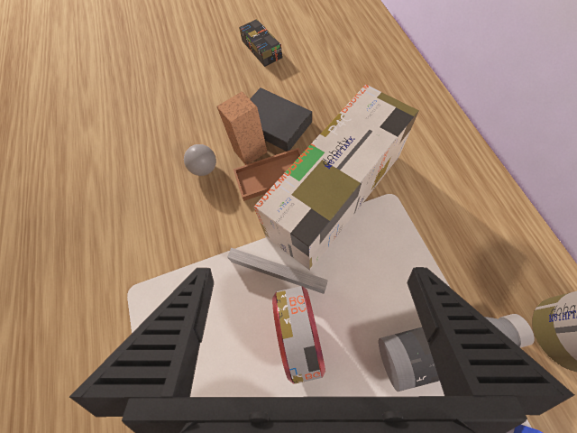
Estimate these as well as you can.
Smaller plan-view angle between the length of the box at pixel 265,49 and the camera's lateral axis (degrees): 58
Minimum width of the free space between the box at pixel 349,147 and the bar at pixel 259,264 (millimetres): 9
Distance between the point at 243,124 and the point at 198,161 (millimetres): 79
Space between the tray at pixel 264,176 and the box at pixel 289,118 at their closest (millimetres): 5
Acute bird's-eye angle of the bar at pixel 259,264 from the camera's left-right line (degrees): 20
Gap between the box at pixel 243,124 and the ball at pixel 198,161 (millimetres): 27
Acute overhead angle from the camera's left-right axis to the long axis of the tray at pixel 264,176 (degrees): 19
